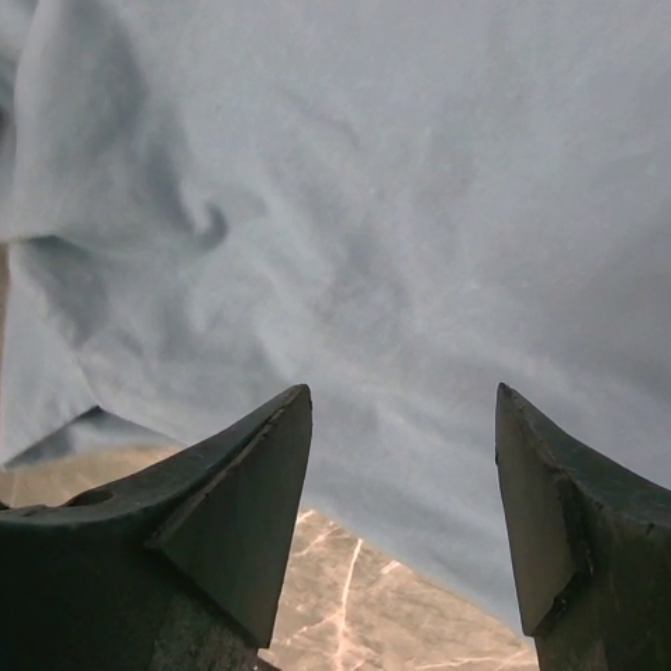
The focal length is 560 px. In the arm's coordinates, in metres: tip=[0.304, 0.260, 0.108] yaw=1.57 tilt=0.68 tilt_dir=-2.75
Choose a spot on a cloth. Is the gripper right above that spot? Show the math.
Cloth: pixel (401, 206)
Spot straight below the gripper: (475, 321)
Error right in the image ≈ -0.032 m
Error up in the image ≈ 0.048 m
Image right, in the arm's axes = (cos(yaw), sin(yaw)) = (cos(1.57), sin(1.57)) = (0.001, 1.000)
Image up, in the arm's axes = (-sin(yaw), cos(yaw)) = (-1.000, 0.001)
Move = error right × image right + error up × image up = -0.032 × (0.001, 1.000) + 0.048 × (-1.000, 0.001) = (-0.048, -0.032) m
New position = tip + move = (0.304, 0.260) + (-0.048, -0.032) = (0.256, 0.228) m
Distance to move = √((-0.048)² + (-0.032)²) = 0.058 m
Lined up (within 0.02 m)? 0.058 ≥ 0.02, so no
